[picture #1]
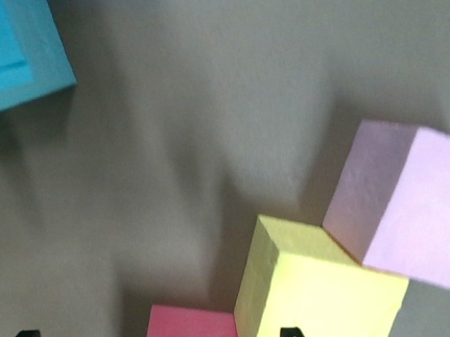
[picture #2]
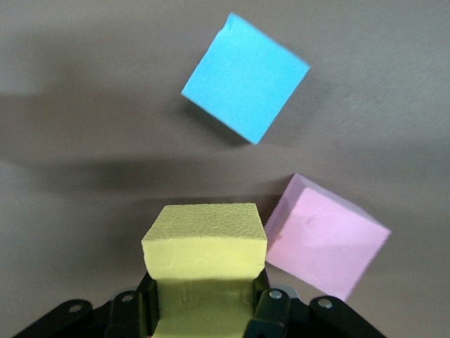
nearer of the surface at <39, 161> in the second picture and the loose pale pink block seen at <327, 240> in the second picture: the loose pale pink block seen at <327, 240> in the second picture
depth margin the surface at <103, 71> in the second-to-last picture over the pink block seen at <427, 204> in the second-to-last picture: 3.5 centimeters
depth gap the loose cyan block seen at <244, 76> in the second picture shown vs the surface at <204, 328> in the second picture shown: 4.1 centimeters
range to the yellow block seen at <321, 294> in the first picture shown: 17.9 centimeters
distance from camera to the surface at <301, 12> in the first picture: 21.5 centimeters
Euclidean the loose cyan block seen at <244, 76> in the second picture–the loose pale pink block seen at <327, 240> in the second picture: 12.0 centimeters
